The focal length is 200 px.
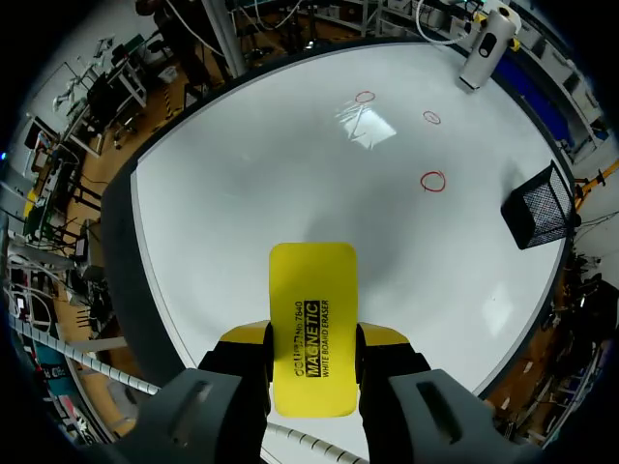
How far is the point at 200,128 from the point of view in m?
0.247

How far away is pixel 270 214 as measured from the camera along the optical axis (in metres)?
0.204

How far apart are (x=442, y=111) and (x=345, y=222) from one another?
253 mm

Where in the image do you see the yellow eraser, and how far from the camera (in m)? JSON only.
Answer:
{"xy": [312, 309], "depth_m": 0.096}

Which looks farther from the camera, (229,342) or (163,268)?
(163,268)

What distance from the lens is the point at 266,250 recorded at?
19.6cm

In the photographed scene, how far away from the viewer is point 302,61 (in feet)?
0.898

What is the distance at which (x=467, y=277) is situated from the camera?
174 mm

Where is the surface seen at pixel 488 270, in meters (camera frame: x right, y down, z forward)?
(0.206, 0.040, 0.173)

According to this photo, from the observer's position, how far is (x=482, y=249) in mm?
179

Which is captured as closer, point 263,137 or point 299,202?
point 299,202

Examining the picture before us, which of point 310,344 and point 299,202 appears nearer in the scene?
point 310,344

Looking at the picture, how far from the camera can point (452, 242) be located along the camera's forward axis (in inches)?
7.28

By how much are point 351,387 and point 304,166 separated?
20.5cm

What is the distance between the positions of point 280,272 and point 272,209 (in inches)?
4.60

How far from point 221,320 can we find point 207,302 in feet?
0.083

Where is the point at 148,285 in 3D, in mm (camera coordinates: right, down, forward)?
(-217, 64, 196)

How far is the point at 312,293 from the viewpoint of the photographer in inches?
3.85
